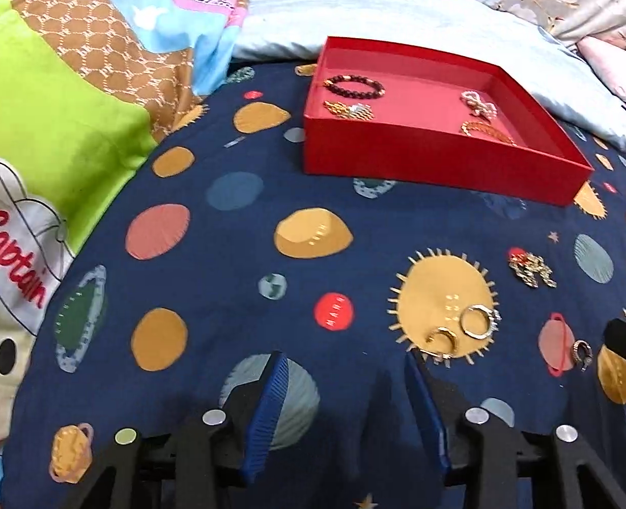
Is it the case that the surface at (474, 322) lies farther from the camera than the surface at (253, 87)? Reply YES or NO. NO.
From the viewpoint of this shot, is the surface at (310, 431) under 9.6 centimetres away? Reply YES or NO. NO.
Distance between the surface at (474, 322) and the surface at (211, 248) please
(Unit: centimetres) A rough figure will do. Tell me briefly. Straight line: 16 centimetres.
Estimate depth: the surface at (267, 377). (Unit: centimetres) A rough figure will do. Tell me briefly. Somewhere near 10 centimetres.
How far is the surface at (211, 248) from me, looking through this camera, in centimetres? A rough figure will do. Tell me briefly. Estimated at 19 centimetres.
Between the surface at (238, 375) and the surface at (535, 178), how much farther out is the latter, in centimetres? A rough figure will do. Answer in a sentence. It's 6 centimetres deeper.
